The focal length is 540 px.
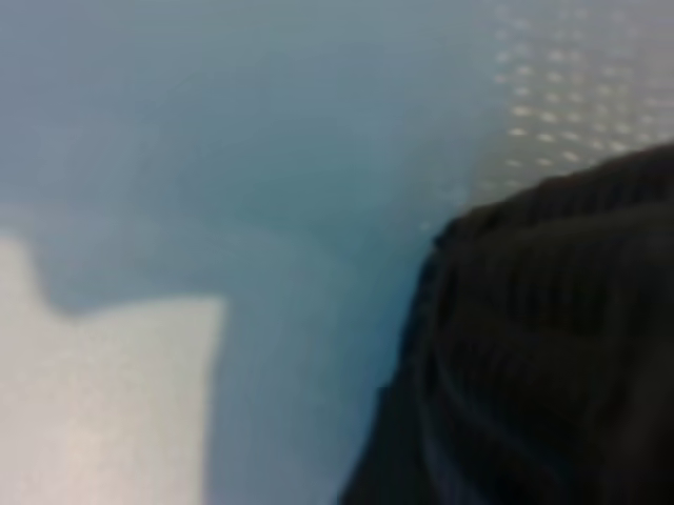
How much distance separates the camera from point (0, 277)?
0.321ft

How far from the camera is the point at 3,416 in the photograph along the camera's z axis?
105 mm
